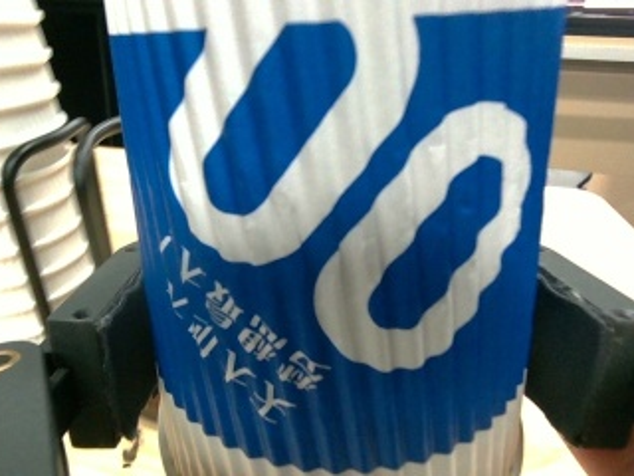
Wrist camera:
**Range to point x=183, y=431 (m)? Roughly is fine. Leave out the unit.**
0.07

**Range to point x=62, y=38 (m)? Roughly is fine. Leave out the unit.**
1.22

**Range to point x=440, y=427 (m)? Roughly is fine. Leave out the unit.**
0.06

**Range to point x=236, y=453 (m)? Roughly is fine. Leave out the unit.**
0.06

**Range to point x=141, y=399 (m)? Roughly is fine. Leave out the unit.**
0.07

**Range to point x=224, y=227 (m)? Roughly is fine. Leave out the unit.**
0.05

